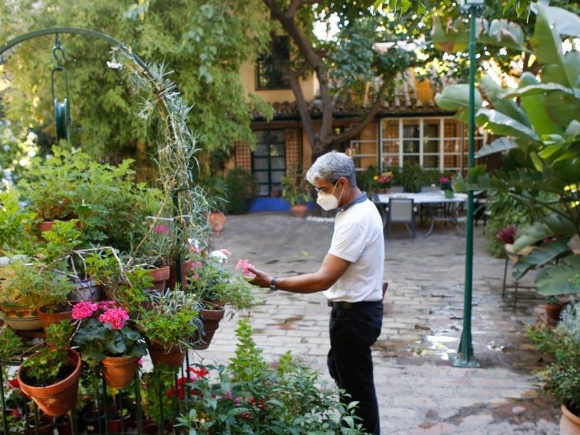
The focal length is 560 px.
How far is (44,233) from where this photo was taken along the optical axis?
91.1 inches

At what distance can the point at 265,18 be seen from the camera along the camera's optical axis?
12.4 meters

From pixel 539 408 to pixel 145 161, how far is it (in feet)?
31.6

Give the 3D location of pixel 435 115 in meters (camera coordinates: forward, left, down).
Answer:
(16.14, -4.23, -2.95)

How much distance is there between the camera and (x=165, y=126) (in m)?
2.50

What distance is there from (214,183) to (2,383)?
1189 cm

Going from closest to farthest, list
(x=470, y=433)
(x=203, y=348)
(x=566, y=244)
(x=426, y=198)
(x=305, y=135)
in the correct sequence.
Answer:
(x=203, y=348) < (x=470, y=433) < (x=566, y=244) < (x=426, y=198) < (x=305, y=135)

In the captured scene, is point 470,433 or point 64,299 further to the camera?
point 470,433

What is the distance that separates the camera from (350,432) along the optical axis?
2.45m

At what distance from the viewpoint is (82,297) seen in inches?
91.8

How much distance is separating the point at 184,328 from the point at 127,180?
868 mm

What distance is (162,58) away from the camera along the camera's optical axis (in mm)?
10454

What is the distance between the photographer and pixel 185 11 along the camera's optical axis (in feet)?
34.5

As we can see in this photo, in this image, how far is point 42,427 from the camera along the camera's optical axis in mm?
3142

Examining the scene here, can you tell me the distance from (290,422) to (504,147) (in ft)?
15.3

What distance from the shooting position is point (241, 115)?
1167 centimetres

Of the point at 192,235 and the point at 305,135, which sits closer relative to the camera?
the point at 192,235

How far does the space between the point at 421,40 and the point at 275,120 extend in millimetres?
5837

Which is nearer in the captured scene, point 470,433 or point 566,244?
point 470,433

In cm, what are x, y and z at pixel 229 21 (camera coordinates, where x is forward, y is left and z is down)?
(1064, 116, -374)

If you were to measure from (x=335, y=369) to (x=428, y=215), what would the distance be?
37.2 feet

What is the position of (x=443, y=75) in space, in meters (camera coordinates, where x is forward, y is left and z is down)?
(14.02, -3.85, -3.58)

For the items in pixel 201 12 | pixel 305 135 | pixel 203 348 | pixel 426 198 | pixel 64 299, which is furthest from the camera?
pixel 305 135
